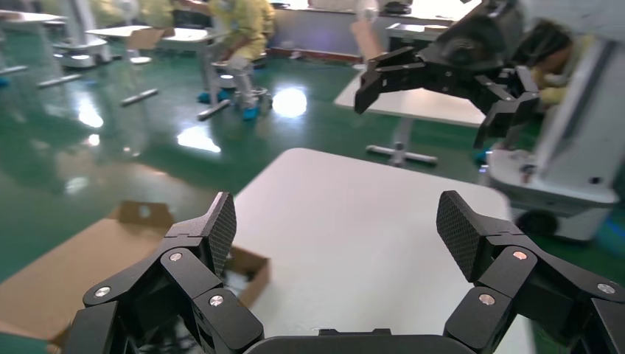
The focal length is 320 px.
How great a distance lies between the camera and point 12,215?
1.767 meters

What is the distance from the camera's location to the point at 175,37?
2761 millimetres

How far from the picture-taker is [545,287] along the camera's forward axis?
97 millimetres

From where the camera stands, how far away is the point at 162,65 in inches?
175.98

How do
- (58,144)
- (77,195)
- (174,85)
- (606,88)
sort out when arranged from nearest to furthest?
1. (606,88)
2. (77,195)
3. (58,144)
4. (174,85)

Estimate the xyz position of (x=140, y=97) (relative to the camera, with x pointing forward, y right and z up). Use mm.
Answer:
(3296, -1790, 863)

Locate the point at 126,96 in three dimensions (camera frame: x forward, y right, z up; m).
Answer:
(3.363, -1.976, 0.897)

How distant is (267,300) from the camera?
1.674 feet

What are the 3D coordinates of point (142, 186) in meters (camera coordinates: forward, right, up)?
(2.012, -1.077, -0.037)

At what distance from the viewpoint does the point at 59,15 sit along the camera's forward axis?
3.260 metres

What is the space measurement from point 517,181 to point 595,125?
0.404 metres

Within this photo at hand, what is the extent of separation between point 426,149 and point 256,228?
222.3 centimetres

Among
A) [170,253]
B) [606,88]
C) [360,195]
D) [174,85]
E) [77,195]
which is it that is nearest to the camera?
[170,253]

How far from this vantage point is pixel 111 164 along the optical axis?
2.231 metres

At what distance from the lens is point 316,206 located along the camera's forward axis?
71.9 centimetres

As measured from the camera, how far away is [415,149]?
8.512 ft

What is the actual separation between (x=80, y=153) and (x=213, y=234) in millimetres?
2809

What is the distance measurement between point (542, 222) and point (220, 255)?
6.575 feet

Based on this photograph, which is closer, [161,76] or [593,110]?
[593,110]

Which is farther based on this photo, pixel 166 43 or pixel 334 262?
pixel 166 43

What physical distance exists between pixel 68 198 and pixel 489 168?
247.1 centimetres

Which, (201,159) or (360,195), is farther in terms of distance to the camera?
(201,159)

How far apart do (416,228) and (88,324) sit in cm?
63.9
